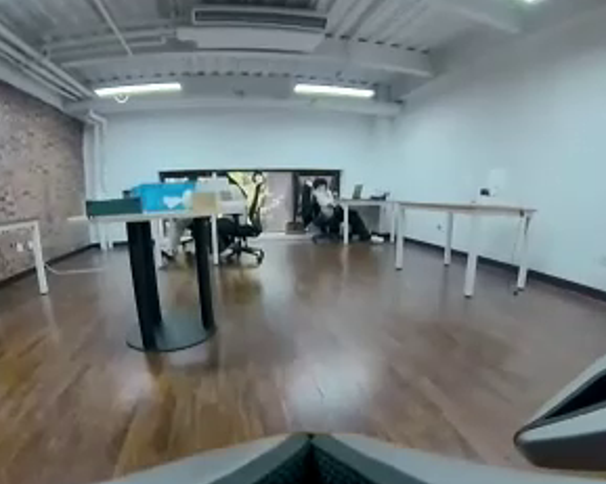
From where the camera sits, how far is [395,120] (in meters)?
5.771

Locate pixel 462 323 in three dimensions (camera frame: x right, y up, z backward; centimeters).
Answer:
(106.8, -53.4, -194.8)

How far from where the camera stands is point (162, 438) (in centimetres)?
94.0

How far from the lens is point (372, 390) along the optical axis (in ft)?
4.132

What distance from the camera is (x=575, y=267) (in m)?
2.555

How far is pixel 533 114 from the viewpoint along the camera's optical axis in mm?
2933

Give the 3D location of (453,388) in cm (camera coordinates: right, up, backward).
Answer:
(66.8, -63.7, -123.0)

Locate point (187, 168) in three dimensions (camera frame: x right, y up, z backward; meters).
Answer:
(-2.121, 1.381, -5.648)

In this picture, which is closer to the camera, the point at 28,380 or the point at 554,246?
the point at 28,380

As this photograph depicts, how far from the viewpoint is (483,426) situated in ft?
3.178

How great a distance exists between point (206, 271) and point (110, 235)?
15.527 ft

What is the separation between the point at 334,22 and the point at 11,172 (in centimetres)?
444.5

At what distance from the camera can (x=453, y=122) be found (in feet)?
13.973

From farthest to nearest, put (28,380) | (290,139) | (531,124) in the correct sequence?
(290,139), (531,124), (28,380)

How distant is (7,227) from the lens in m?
2.119

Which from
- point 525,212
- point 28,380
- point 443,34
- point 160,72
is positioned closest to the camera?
point 28,380

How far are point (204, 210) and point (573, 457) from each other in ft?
4.933

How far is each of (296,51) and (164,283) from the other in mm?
3338

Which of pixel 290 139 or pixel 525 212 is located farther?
pixel 290 139

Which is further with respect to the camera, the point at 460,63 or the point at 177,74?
the point at 177,74

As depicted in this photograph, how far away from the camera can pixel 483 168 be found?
377.6cm

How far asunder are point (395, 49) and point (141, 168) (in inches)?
185.50

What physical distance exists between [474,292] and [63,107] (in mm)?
6228
